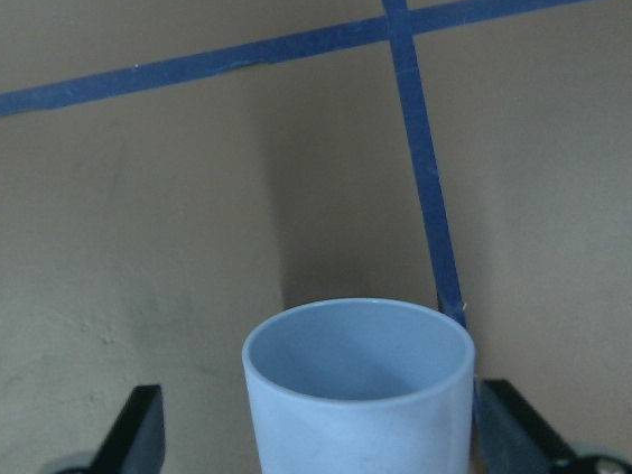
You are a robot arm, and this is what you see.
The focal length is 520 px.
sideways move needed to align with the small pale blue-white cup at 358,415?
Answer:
0.010 metres to the right.
